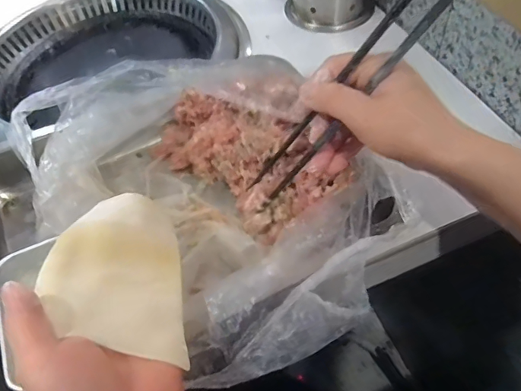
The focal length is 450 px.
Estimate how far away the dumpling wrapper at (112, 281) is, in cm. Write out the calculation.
Edges: (126, 193), (126, 355)
Real size ≈ 10.2 cm
Apparent size = 355 − 193 = 162 px
Depth = focal length × real size ÷ apparent size = 450 × 10.2 ÷ 162 = 28.3 cm
